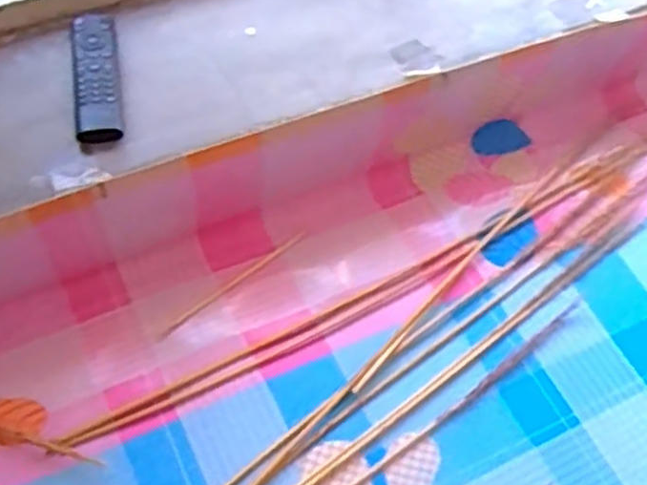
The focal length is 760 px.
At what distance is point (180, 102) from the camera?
29.90 inches

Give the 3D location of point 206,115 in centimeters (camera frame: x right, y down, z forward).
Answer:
(-11.6, -12.7, 75.9)

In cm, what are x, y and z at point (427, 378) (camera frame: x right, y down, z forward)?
(10.8, 14.0, 77.8)

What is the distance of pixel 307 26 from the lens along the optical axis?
827 millimetres

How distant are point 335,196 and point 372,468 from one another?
310 millimetres

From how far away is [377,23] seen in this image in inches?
32.63

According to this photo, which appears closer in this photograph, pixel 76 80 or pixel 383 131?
pixel 76 80

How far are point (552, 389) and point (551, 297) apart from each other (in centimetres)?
10.6

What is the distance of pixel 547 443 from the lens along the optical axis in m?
0.752

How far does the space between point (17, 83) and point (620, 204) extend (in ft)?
2.246

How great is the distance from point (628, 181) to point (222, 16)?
1.703ft

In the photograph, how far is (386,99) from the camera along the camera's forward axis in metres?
0.797

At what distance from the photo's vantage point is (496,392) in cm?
77.5

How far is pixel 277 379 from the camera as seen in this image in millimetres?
770

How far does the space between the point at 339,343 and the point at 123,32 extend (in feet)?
1.282

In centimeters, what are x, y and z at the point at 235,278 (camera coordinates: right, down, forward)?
(-9.6, 3.9, 82.8)

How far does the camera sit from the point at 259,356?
2.571 feet

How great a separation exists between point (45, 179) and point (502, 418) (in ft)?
1.638

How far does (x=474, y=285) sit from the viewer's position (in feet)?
2.738
